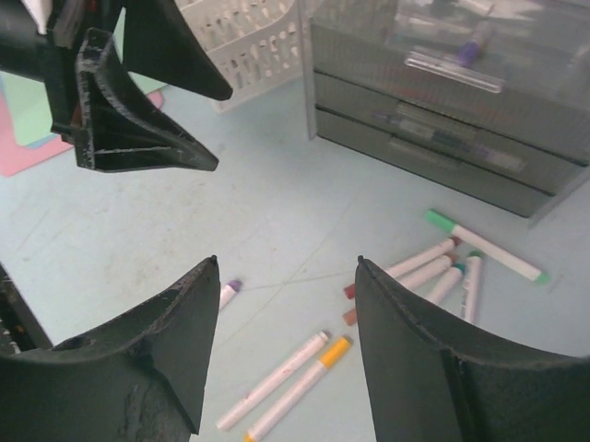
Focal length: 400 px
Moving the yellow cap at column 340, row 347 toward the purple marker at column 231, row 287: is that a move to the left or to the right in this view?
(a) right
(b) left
(b) left
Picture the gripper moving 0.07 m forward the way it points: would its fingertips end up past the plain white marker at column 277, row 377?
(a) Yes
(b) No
(a) Yes
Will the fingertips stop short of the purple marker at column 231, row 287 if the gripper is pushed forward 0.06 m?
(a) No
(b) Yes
(b) Yes
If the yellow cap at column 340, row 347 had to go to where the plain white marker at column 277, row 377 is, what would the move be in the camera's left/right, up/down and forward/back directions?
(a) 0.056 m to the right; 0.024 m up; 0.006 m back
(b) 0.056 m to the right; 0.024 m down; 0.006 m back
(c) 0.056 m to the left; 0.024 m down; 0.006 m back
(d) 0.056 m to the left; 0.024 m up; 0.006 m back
(c) 0.056 m to the left; 0.024 m down; 0.006 m back
